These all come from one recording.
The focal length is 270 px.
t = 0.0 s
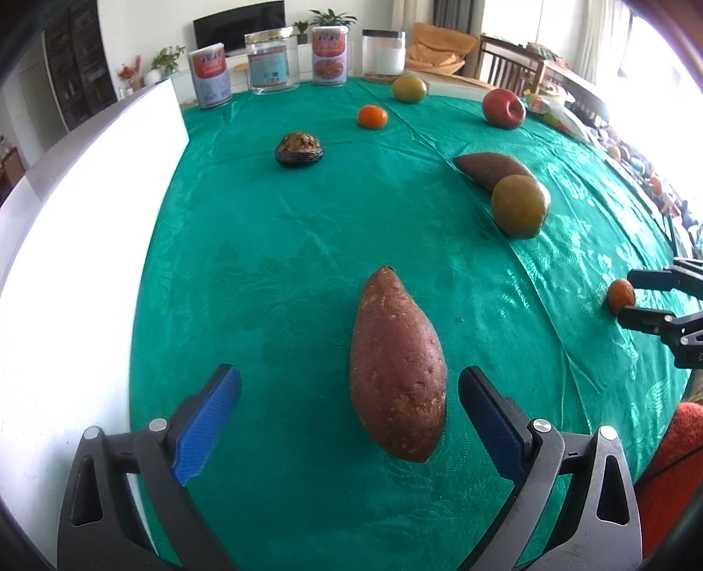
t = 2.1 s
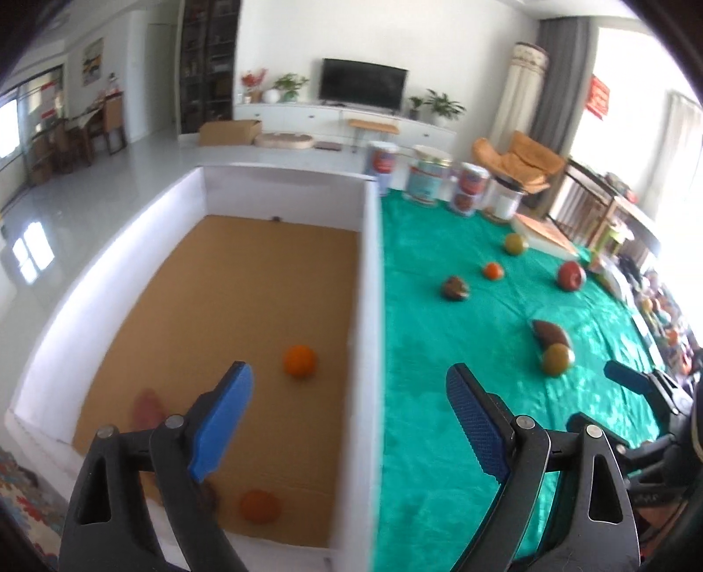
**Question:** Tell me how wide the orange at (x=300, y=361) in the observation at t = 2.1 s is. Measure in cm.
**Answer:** I'd put it at 3.4 cm.

